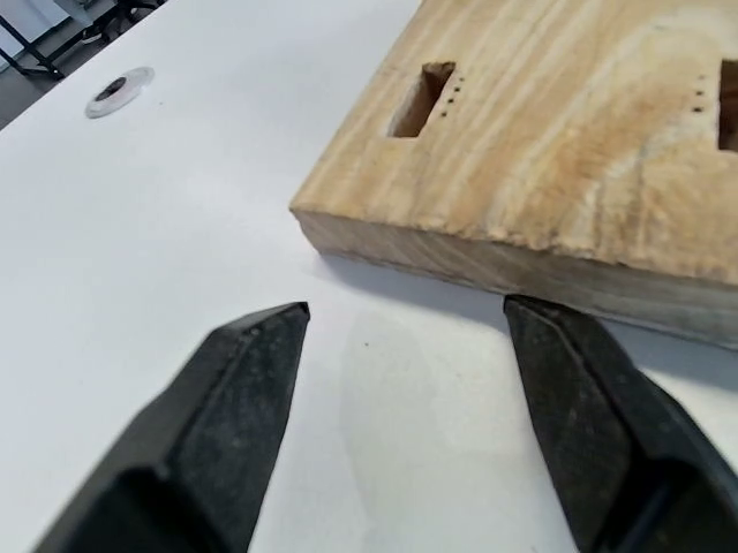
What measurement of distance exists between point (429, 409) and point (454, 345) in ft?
0.07

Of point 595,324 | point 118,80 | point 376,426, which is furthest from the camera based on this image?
point 118,80

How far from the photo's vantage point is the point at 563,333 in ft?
0.22

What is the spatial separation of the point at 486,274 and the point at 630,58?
6.7cm

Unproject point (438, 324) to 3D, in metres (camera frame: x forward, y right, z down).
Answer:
(0.109, 0.015, 0.009)

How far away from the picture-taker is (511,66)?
0.11 metres

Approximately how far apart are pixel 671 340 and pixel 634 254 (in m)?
0.03

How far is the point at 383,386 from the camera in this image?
0.344ft

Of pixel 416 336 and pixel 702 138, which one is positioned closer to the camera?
pixel 702 138

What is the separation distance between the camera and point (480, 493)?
86 mm

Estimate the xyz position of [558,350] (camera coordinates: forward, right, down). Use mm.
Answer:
(66, 32, 11)

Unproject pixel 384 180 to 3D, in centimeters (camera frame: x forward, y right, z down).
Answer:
(10.8, -0.2, -3.5)

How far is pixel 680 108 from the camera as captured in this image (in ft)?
0.26

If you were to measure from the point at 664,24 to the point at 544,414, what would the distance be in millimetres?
108

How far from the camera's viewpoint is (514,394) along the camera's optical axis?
0.306 feet

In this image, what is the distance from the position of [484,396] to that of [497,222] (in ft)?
0.15

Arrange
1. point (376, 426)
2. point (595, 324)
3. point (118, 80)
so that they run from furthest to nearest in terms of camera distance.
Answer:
point (118, 80) > point (376, 426) > point (595, 324)

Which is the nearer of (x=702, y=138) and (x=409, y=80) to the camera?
(x=702, y=138)

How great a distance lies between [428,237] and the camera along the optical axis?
9.5 cm

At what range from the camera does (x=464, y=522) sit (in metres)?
0.08

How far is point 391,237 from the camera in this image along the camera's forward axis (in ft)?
0.34

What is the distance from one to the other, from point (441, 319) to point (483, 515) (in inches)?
2.07

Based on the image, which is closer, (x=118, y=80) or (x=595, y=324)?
(x=595, y=324)
